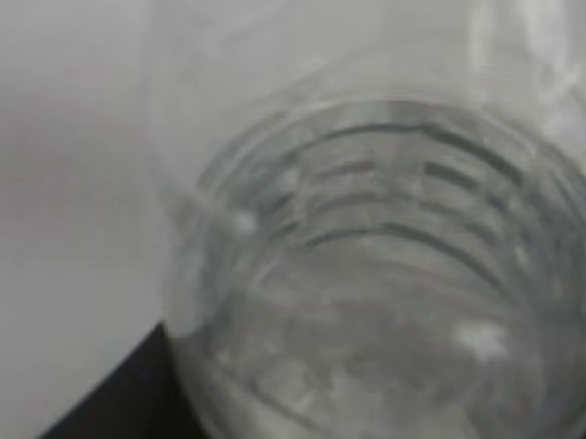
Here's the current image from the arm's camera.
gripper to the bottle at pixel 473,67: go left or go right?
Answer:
Looks like right.
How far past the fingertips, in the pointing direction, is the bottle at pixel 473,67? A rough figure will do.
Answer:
6 inches in the pointing direction.
